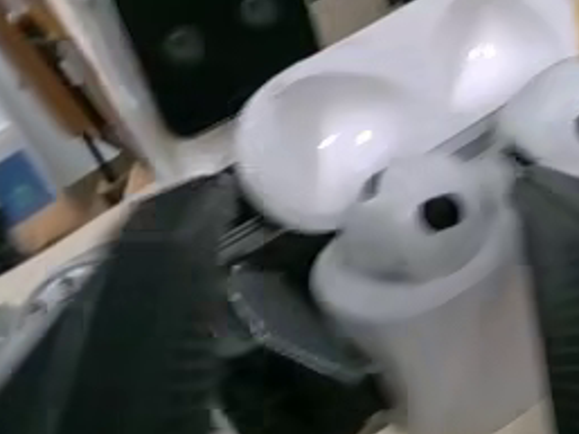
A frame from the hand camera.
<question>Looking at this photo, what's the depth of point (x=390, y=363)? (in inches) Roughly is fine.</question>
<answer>4 in</answer>
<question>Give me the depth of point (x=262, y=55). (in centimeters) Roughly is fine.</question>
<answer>20 cm</answer>
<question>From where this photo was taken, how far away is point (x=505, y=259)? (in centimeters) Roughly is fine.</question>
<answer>10 cm</answer>
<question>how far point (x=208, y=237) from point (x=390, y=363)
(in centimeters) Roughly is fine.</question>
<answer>4 cm</answer>
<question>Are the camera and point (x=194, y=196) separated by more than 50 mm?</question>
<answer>yep</answer>
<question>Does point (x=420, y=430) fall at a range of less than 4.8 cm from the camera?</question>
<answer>nope</answer>
